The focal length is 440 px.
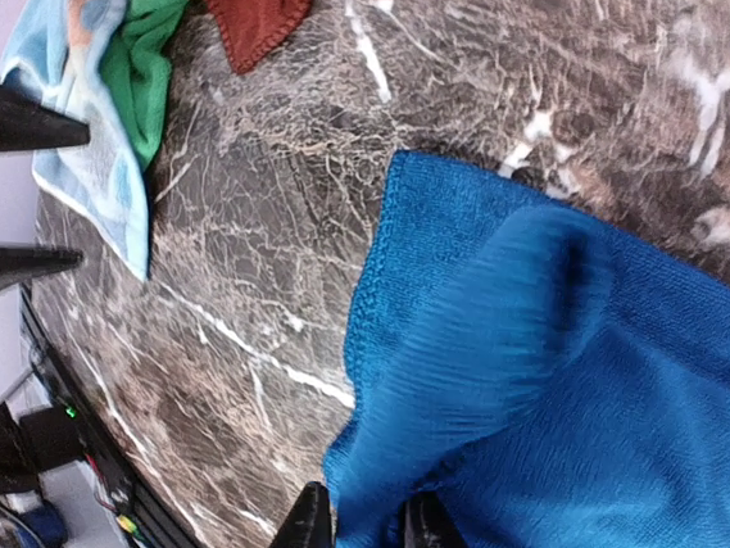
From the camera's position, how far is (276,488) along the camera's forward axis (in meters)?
0.21

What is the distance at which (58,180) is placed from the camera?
0.990 feet

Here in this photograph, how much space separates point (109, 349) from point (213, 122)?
0.673 ft

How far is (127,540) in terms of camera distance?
0.35 m

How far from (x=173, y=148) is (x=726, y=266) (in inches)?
10.24

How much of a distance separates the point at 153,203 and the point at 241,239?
0.08m

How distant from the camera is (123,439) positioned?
1.027ft

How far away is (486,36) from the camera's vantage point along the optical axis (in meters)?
0.13

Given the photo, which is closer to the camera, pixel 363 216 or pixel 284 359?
pixel 363 216

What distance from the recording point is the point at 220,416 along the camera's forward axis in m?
0.23

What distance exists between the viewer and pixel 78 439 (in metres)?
0.33

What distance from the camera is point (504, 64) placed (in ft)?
0.43

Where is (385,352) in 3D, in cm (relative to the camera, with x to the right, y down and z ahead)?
(0.8, 2.9, 16.3)

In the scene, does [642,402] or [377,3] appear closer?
[642,402]

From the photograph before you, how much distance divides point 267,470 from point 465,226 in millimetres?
166

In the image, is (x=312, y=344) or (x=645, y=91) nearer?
(x=645, y=91)

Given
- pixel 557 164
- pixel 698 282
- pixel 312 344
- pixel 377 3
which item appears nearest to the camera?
pixel 698 282

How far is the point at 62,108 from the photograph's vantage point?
263 millimetres

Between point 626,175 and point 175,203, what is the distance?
0.720 feet

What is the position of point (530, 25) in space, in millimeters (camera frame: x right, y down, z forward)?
(55, -83, 124)

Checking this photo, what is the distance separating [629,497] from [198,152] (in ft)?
0.79

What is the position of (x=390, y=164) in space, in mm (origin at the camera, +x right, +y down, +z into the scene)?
(9, -38, 152)

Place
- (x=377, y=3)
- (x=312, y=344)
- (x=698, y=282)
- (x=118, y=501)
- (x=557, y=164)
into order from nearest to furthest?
(x=698, y=282) → (x=557, y=164) → (x=377, y=3) → (x=312, y=344) → (x=118, y=501)
